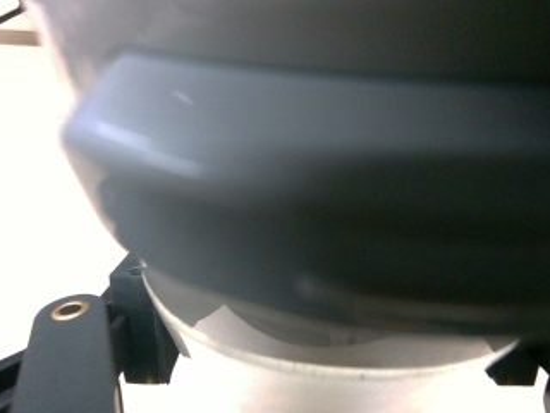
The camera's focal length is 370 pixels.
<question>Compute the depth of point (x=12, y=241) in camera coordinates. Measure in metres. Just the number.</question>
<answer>0.202</answer>
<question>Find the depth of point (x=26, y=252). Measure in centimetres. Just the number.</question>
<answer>19.7</answer>
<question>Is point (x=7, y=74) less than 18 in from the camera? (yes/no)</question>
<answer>Yes</answer>
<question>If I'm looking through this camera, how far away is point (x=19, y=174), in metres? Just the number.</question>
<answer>0.242</answer>
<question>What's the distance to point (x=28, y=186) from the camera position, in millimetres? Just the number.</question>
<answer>232</answer>
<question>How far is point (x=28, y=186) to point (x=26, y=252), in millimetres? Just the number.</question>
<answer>55</answer>
